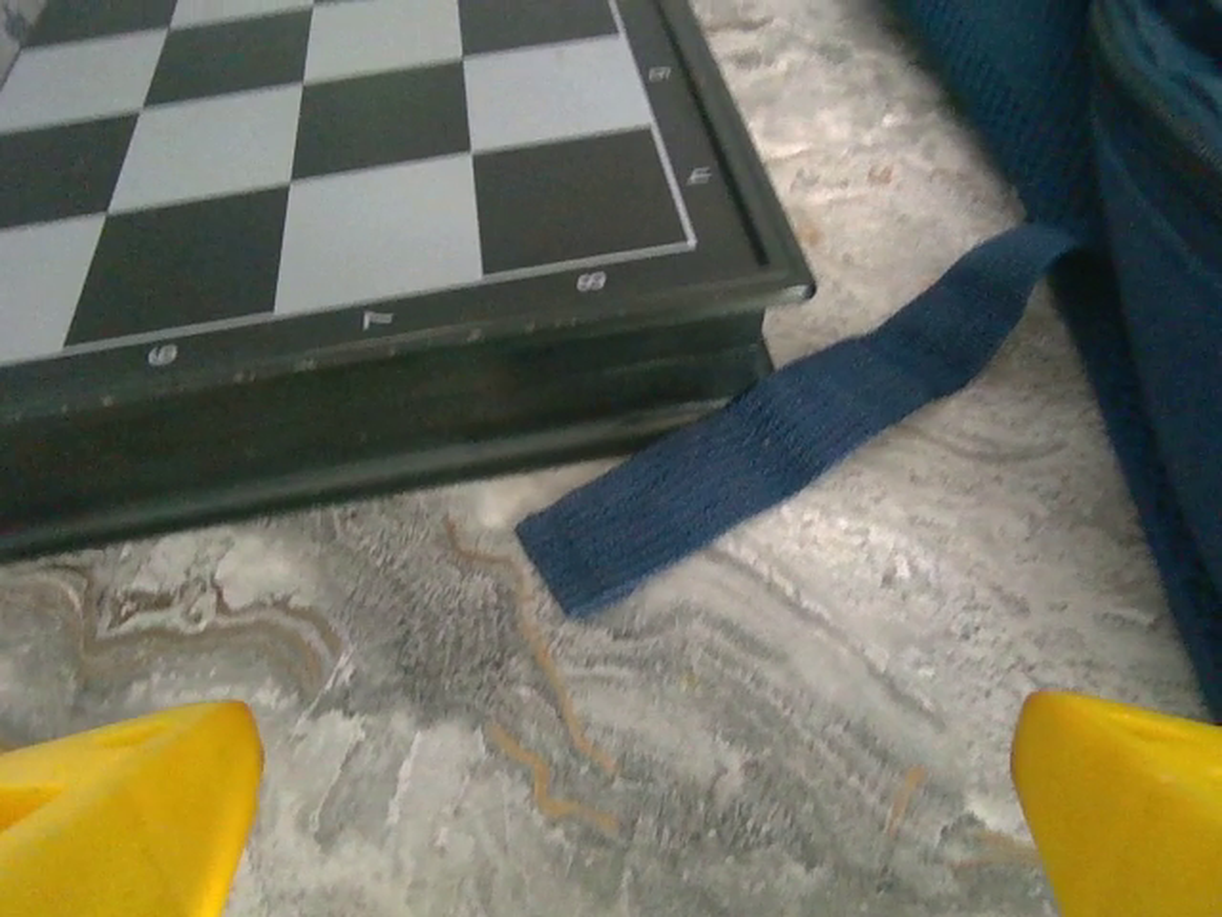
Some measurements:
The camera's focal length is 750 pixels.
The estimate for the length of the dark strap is 12.9 cm.
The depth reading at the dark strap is 15.5 cm.
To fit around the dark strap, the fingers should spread 2.2 cm.
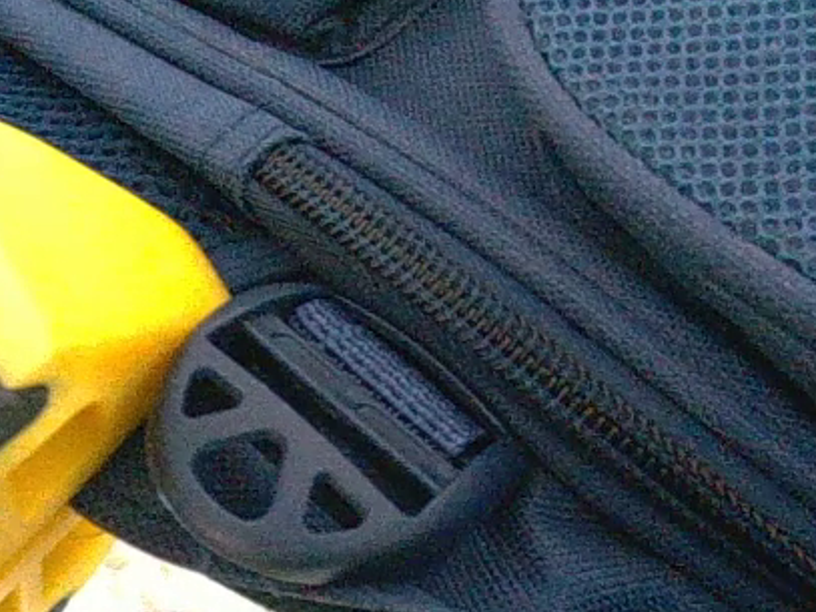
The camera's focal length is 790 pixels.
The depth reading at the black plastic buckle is 7.4 cm.
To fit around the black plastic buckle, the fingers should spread 3.1 cm.
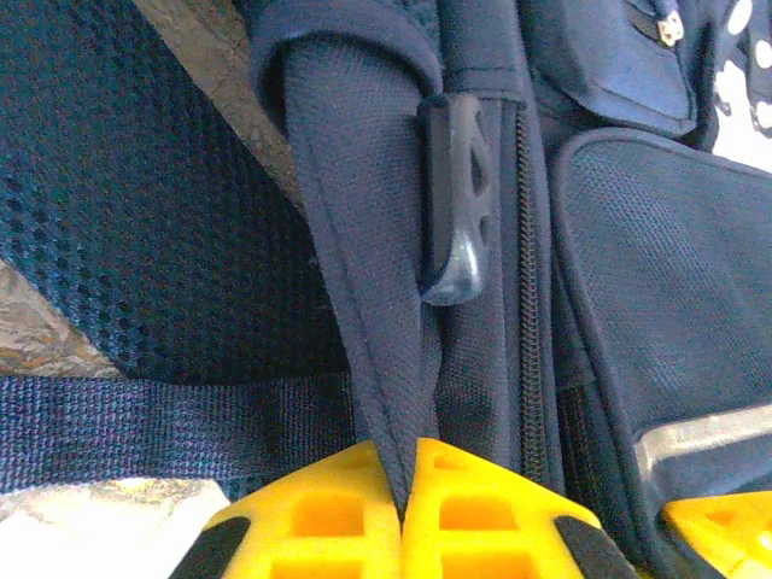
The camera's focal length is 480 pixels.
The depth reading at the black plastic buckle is 8.0 cm.
